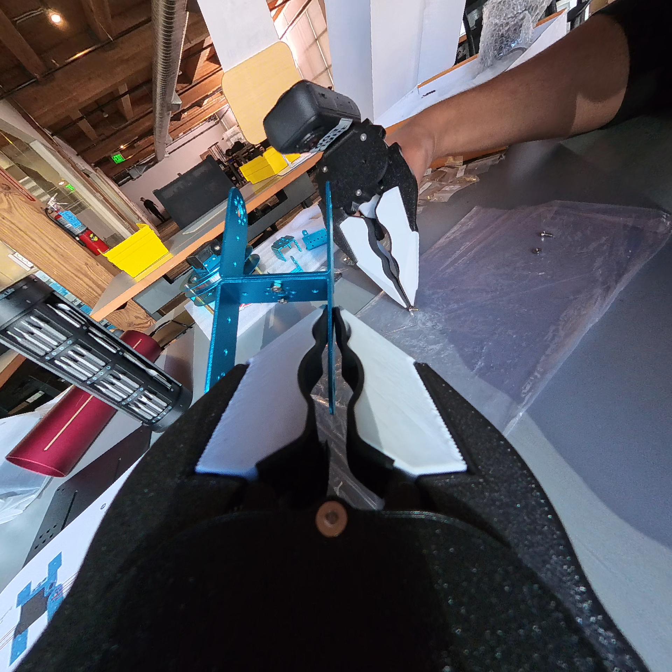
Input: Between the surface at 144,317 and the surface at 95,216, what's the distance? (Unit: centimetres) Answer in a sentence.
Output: The vector from the surface at 144,317 to the surface at 95,216 has a length of 394.5 cm.
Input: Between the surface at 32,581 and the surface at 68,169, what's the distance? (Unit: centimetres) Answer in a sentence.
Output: The vector from the surface at 32,581 to the surface at 68,169 has a length of 663.9 cm.
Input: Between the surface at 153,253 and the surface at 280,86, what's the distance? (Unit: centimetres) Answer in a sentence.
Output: The vector from the surface at 153,253 to the surface at 280,86 has a length of 86.5 cm.
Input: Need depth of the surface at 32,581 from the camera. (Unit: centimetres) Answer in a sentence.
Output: Relative to the camera, the surface at 32,581 sits at a depth of 23.4 cm.
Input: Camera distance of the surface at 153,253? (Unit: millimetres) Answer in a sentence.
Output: Along the camera's viewing axis, the surface at 153,253 is 1232 mm out.
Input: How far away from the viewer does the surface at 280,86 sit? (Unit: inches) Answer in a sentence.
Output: The camera sees the surface at 280,86 at a depth of 44.4 in.
